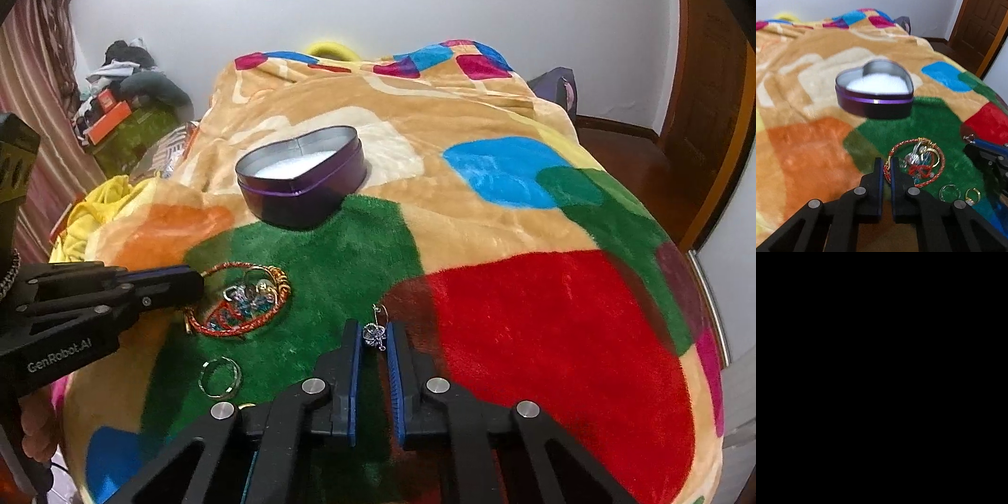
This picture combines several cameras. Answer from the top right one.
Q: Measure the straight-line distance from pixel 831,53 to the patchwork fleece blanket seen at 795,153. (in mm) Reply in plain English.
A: Around 218 mm, point to point.
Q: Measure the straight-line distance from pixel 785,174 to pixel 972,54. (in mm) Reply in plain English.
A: Around 2102 mm, point to point.
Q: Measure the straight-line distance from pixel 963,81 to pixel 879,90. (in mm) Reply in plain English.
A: Around 188 mm, point to point.
